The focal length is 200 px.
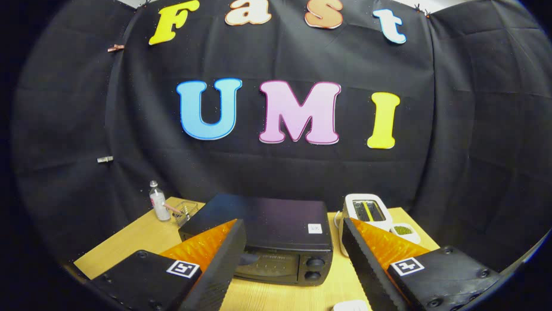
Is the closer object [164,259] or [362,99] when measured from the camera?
[164,259]

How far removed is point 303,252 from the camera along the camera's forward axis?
33.8 cm

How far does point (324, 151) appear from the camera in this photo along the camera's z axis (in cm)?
89.2

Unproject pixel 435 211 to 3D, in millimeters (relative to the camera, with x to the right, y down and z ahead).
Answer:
(951, 417, 846)

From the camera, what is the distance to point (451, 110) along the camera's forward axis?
0.752 metres

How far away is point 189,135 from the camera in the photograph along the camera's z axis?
2.954 feet

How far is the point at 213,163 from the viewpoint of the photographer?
923mm

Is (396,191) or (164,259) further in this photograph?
(396,191)

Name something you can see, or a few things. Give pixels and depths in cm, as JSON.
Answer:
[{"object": "toaster oven", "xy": [274, 239], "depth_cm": 36.8}]

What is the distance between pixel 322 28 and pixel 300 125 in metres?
0.600

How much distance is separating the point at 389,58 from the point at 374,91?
254 millimetres

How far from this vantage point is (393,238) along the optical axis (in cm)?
9.9

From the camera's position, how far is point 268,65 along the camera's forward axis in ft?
2.686

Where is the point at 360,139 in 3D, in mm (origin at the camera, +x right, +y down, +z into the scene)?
(404, -82, 875)

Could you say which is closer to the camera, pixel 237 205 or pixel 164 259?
pixel 164 259

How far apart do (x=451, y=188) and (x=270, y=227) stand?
1.129m

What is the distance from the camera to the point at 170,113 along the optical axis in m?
0.880

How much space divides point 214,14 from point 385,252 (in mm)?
1218
